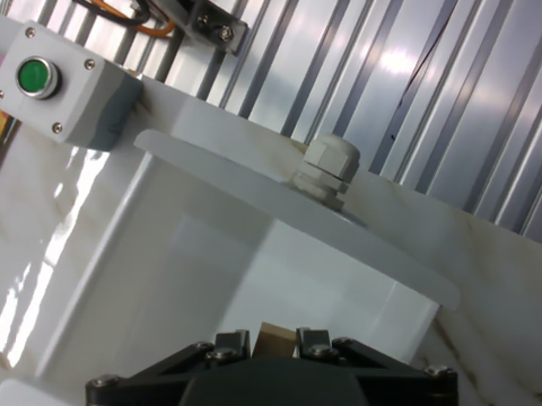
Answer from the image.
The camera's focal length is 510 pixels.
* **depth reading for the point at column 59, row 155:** 450 millimetres
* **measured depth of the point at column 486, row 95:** 404 millimetres
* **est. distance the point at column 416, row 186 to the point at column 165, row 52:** 241 millimetres
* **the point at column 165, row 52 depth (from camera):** 441 millimetres
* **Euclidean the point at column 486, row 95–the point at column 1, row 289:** 443 millimetres
